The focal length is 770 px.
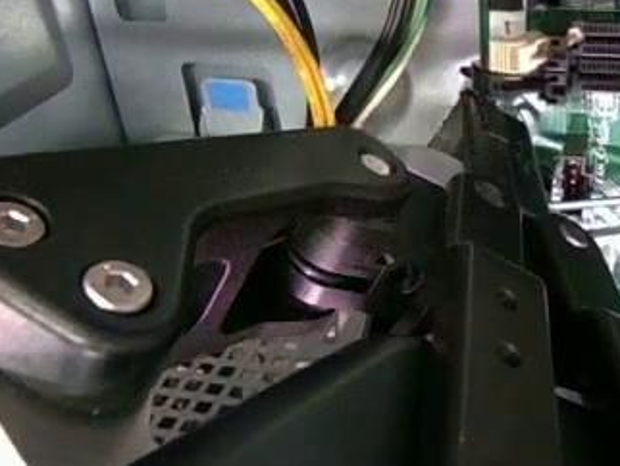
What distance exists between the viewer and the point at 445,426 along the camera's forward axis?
0.071 m

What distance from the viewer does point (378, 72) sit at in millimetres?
165

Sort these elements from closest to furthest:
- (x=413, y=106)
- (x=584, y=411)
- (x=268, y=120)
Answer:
(x=584, y=411), (x=413, y=106), (x=268, y=120)

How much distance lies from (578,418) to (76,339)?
5.8 cm

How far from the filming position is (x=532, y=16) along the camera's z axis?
14.6 centimetres

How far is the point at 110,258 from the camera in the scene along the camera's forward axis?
3.10 inches

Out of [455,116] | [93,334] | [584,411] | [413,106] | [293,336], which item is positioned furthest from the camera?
[413,106]

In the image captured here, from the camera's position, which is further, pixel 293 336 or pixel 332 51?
pixel 332 51

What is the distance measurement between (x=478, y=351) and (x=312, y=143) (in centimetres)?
4.5

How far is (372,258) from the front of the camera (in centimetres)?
11.4

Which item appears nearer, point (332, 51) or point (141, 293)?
point (141, 293)

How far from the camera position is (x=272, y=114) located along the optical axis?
0.683 ft

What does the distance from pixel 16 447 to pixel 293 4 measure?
0.317 ft

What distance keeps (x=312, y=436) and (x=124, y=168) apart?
0.128ft

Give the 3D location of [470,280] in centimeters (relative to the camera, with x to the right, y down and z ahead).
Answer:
(2.0, 0.6, 9.3)

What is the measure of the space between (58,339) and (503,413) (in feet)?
0.136

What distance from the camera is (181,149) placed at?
100 mm

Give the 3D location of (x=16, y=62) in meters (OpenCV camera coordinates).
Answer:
(-0.069, -0.041, 0.192)

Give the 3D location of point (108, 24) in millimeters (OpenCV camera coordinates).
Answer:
(-53, -56, 211)

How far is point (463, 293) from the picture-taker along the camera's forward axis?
90mm

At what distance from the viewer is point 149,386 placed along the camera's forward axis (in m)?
0.078

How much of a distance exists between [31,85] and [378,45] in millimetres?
90
